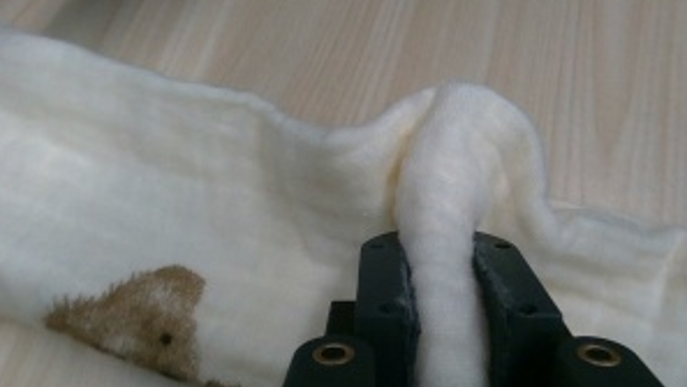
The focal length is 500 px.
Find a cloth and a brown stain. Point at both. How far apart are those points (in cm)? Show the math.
Cloth: at (137, 214), depth ≈ 10.1 cm
Brown stain: at (137, 323), depth ≈ 8.7 cm
Difference in the image plane ≈ 2.1 cm
Depth difference = 10.1 − 8.7 = 1.4 cm
Straight-line distance = √(difference in the image plane² + depth difference²) = √(2.1² + 1.4²) = 2.5 cm
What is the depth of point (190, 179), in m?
0.105
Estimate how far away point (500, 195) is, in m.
0.109
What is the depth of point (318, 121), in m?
0.145
